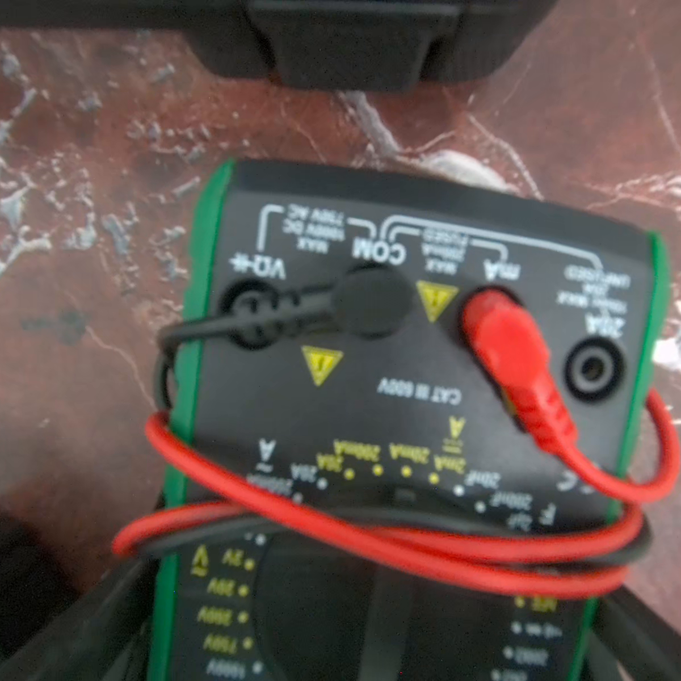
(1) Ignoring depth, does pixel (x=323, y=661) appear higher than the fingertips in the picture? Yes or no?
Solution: no
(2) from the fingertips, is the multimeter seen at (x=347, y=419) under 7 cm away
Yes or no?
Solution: yes
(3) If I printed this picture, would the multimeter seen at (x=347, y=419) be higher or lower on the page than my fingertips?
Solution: higher
